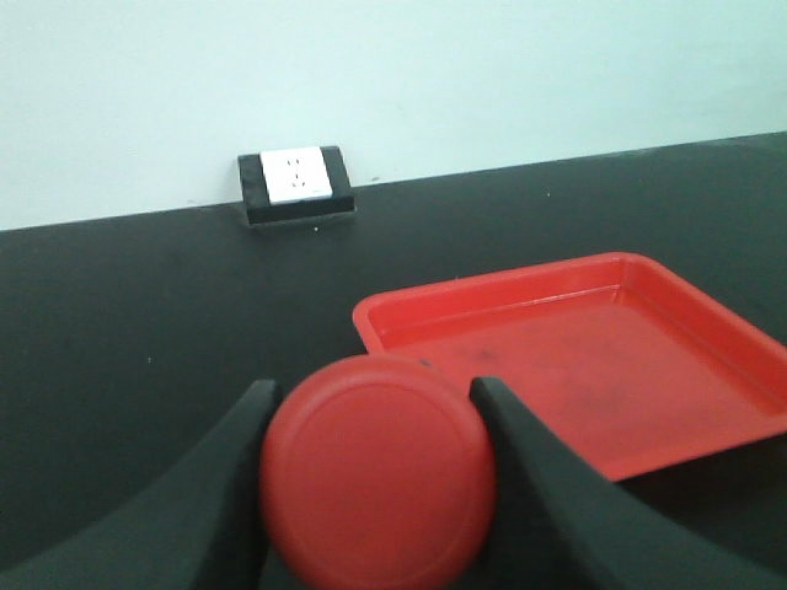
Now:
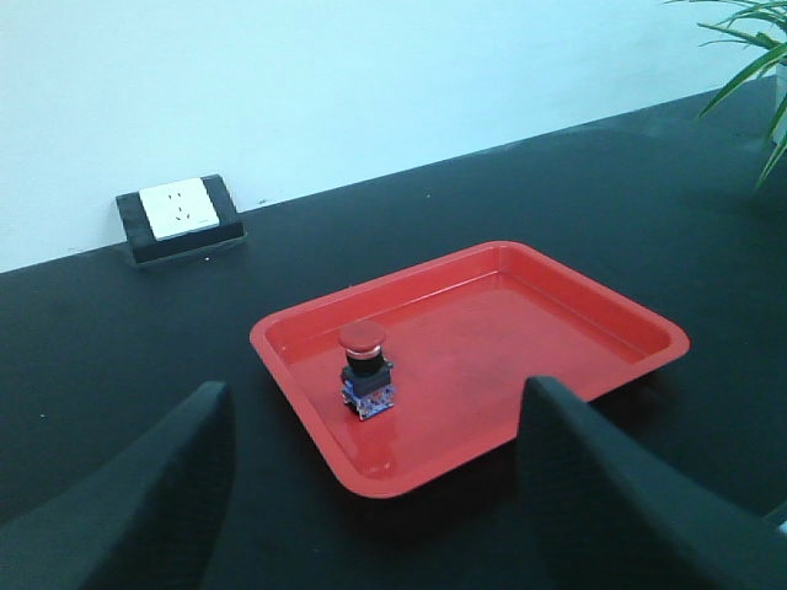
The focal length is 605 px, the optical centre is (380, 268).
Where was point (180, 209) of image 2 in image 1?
[296, 176]
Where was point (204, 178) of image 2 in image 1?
[323, 148]
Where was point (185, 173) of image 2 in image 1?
[304, 141]
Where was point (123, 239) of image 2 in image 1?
[240, 198]
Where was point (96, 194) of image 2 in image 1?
[219, 152]
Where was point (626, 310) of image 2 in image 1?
[768, 352]
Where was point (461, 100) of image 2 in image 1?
[599, 97]
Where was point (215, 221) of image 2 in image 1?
[328, 193]
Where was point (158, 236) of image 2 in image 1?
[272, 200]
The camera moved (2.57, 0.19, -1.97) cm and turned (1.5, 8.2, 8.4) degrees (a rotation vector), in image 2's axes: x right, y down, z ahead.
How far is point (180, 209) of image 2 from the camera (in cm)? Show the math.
In image 1: (296, 176)
Lens distortion: small
Without the rotation = (296, 176) rotated by (-1.5, -8.2, -8.4) degrees = (194, 209)
Disparity in x = 194 − 180 = 14 px
Pixels from centre = 194 − 380 = -186 px
Depth = (focal length × move right − pixels from centre × move ahead) ÷ disparity = (605 × 2.57 − (-186) × (-1.97)) ÷ 14 = (1554.85 − 366.42) ÷ 14 = 1188.43 ÷ 14 = 84.9 cm
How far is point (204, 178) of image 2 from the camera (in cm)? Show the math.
In image 1: (323, 148)
Lens distortion: small
Without the rotation = (323, 148) rotated by (-1.5, -8.2, -8.4) degrees = (218, 178)
Disparity in x = 218 − 204 = 14 px
Pixels from centre = 218 − 380 = -162 px
Depth = (focal length × move right − pixels from centre × move ahead) ÷ disparity = (605 × 2.57 − (-162) × (-1.97)) ÷ 14 = (1554.85 − 319.14) ÷ 14 = 1235.71 ÷ 14 = 88.3 cm
